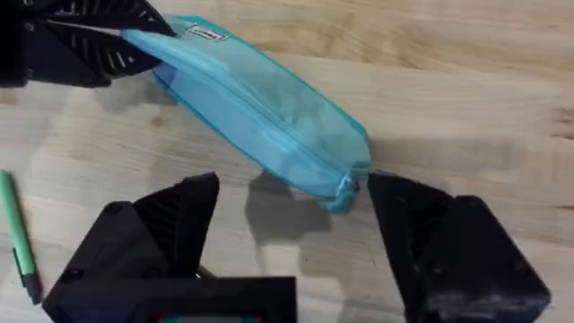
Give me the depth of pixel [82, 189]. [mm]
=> That's 341 millimetres.
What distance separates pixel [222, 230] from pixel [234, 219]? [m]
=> roughly 0.016 metres
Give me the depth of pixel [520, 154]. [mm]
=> The camera is 287 millimetres from pixel [520, 154].
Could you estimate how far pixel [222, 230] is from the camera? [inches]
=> That's 12.6 inches.
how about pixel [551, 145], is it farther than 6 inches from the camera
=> yes
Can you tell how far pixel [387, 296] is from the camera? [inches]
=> Roughly 11.7 inches from the viewpoint.
